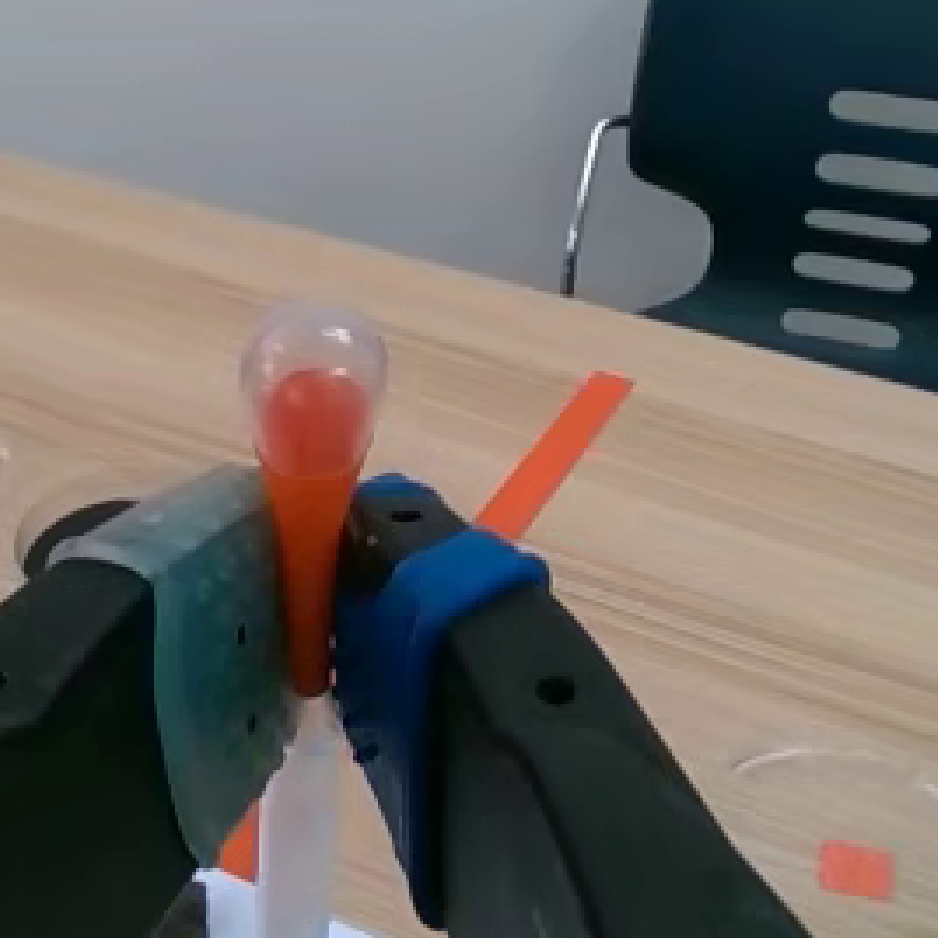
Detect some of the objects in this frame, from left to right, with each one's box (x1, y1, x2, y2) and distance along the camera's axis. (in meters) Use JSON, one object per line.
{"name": "orange tape strip", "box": [217, 805, 259, 882], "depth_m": 0.388}
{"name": "orange tape strip", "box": [476, 371, 634, 539], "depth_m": 0.541}
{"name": "orange tape strip", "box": [819, 840, 896, 900], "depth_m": 0.396}

